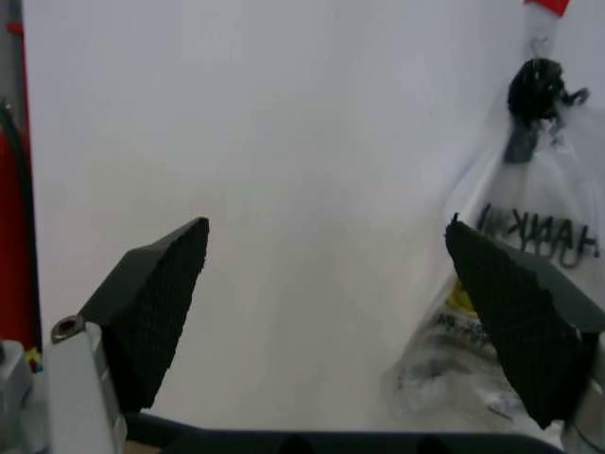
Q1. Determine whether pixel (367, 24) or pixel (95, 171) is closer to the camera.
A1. Pixel (367, 24) is in front.

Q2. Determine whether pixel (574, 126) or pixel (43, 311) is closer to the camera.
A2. Pixel (574, 126) is in front.

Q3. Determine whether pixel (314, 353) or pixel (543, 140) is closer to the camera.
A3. Pixel (543, 140) is in front.

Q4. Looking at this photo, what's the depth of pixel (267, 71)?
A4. Roughly 47.5 cm.

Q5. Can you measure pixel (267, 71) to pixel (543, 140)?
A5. approx 40.7 cm

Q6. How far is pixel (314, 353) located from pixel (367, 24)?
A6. I'd say 41.0 cm.

